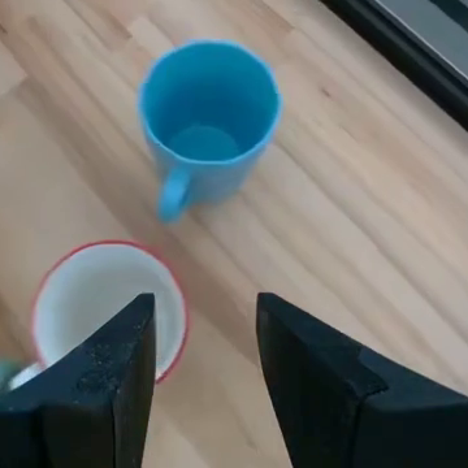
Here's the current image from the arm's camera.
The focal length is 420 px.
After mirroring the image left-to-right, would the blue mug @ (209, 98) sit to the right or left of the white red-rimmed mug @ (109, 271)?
Left

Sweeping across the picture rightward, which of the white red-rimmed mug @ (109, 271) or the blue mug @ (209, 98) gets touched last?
The blue mug

